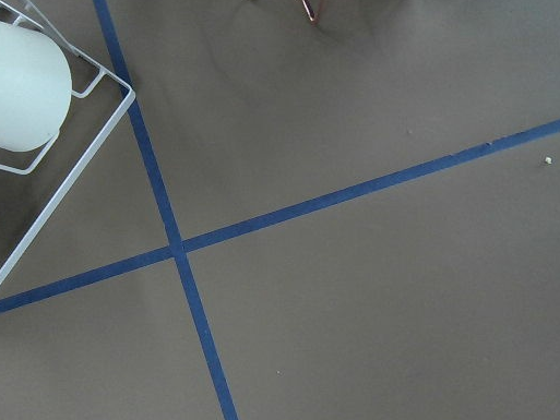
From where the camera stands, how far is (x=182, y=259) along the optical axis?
1.307ft

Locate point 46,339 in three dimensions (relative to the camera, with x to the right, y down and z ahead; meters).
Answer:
(-0.178, 0.099, 0.387)

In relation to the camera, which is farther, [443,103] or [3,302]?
[443,103]

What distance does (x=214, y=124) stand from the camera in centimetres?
40.9

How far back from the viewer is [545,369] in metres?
0.403

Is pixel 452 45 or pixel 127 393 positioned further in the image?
pixel 452 45

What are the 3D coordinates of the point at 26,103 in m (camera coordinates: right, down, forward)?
(-0.145, -0.061, 0.294)

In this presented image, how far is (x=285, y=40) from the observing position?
41.8 centimetres

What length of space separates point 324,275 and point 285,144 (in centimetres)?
11.0

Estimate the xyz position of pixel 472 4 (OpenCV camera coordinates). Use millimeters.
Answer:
(161, -172, 429)

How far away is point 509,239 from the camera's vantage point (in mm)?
412

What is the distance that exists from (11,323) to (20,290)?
25 mm

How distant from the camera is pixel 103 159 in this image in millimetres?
402

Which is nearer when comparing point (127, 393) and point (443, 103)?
point (127, 393)

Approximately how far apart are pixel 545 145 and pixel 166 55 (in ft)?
1.048

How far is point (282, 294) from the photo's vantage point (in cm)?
39.9

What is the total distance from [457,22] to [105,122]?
30.0 centimetres

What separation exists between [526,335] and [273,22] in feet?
1.072

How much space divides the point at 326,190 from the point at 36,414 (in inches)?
11.07

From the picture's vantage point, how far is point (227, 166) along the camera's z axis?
0.407 metres

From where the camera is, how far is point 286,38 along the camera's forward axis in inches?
16.47
